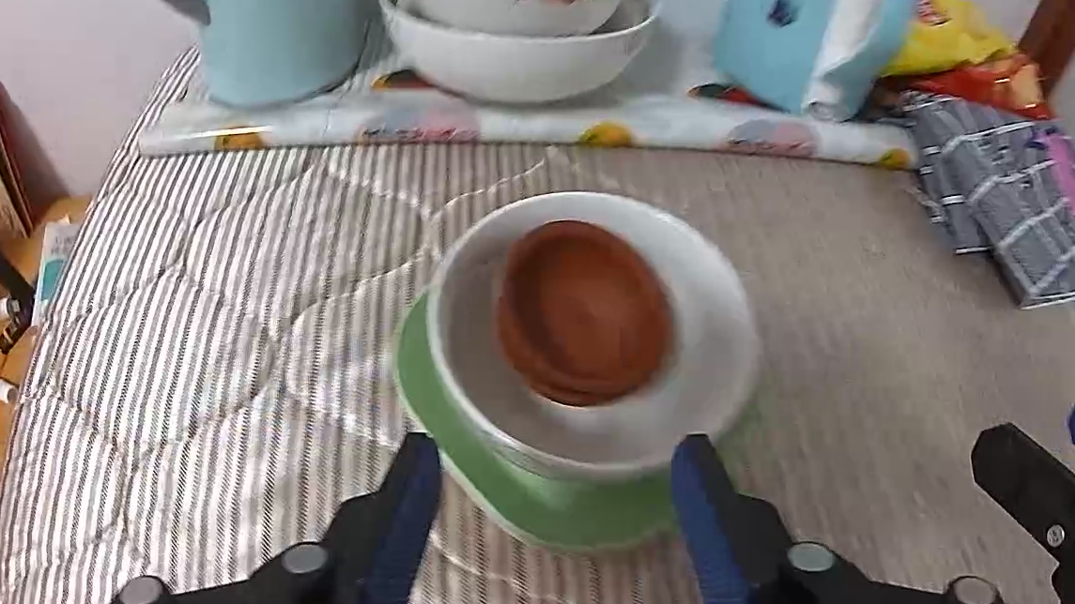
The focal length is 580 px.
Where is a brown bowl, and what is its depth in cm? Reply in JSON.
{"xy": [581, 321], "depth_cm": 23.5}
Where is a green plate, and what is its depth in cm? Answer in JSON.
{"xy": [558, 498], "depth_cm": 20.2}
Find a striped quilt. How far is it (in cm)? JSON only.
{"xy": [209, 362], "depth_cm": 25.6}
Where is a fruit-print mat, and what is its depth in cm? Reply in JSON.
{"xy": [529, 124], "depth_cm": 36.0}
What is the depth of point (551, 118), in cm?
36.3
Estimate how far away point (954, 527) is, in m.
0.25
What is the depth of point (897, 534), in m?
0.24
